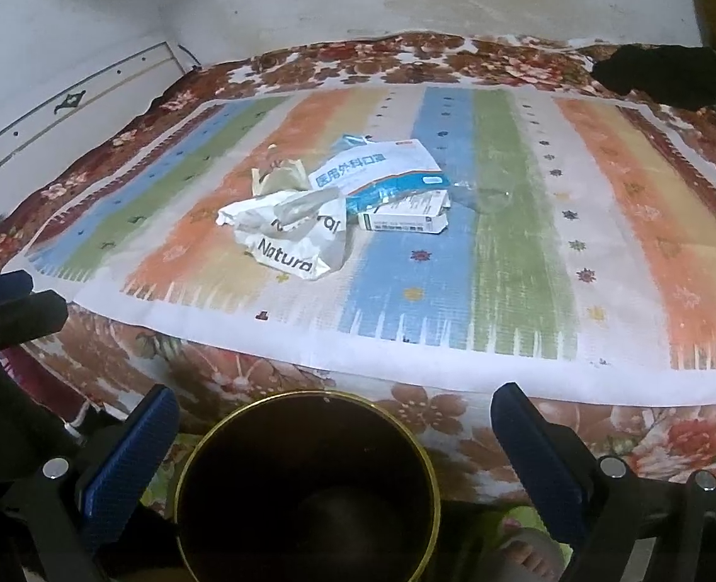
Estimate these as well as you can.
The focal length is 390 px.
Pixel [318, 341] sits 36.3 cm from the camera.
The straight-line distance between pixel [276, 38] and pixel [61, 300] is 148.7 cm.
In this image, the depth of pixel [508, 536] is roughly 43.8 cm.
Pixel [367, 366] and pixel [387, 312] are 5.5 cm apart.
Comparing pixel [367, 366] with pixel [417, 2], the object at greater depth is pixel [417, 2].
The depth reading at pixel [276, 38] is 123.8 cm.
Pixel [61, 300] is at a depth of 12.8 cm.
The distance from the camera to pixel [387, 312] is 36.8 cm.
